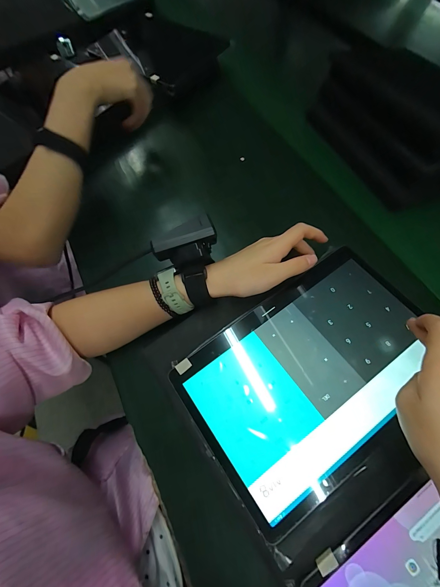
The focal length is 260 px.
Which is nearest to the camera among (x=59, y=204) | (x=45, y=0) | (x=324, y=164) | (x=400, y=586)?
(x=400, y=586)

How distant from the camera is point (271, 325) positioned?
28.0cm

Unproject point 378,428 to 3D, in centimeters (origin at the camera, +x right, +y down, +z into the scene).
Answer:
(14.2, 12.1, 23.4)

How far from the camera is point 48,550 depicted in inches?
7.52

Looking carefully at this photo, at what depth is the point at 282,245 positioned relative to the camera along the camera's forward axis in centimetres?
27.7

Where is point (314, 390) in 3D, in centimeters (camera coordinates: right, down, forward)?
(9.2, 9.4, 25.2)

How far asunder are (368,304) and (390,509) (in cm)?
18.0

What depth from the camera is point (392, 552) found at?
203mm

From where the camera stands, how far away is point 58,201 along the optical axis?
0.34m

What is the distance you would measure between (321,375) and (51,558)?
25.8 cm

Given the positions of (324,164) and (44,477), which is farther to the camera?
(324,164)

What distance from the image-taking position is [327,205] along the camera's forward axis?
19.99 inches

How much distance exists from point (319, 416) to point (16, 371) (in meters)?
0.28

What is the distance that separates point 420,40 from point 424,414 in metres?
1.30

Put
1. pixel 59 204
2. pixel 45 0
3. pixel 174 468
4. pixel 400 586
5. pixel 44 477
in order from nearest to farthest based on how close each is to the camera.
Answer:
pixel 400 586 < pixel 44 477 < pixel 174 468 < pixel 59 204 < pixel 45 0

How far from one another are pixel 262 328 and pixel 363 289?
0.12m

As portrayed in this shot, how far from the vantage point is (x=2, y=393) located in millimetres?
214

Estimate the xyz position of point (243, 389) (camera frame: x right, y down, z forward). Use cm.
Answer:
(2.3, 9.5, 25.8)

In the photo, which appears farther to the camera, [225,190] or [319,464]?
[225,190]

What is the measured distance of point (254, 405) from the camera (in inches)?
9.89

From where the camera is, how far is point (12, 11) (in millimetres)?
626

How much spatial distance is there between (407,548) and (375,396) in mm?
110

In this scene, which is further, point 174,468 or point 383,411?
point 174,468
